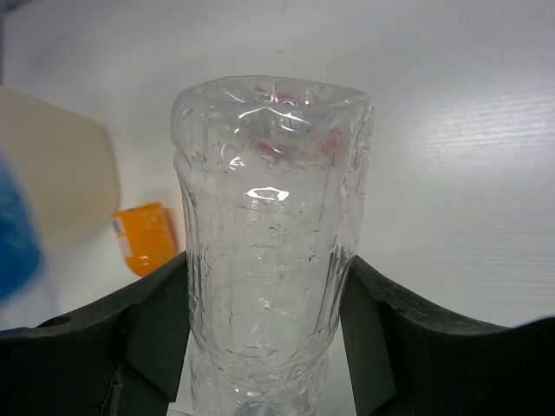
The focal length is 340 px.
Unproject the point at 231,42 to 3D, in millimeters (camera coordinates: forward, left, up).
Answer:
(438, 61, 217)

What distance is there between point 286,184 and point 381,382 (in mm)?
119

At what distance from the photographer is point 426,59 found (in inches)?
13.11

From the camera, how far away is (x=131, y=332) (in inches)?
3.20

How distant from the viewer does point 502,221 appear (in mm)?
298

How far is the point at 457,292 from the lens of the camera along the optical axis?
311 mm

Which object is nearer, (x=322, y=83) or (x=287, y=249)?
(x=287, y=249)

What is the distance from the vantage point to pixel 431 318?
73 mm

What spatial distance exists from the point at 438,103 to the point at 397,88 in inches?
1.68

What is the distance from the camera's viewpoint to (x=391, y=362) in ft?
0.252

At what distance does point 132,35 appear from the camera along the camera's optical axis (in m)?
0.521

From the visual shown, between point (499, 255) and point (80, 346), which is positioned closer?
point (80, 346)

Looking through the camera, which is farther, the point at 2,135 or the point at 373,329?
the point at 2,135

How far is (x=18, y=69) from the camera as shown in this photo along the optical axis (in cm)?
66.5

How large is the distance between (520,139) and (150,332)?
332mm

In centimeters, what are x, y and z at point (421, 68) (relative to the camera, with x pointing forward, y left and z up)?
(33.5, -14.0, 14.0)

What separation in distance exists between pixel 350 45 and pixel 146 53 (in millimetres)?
313
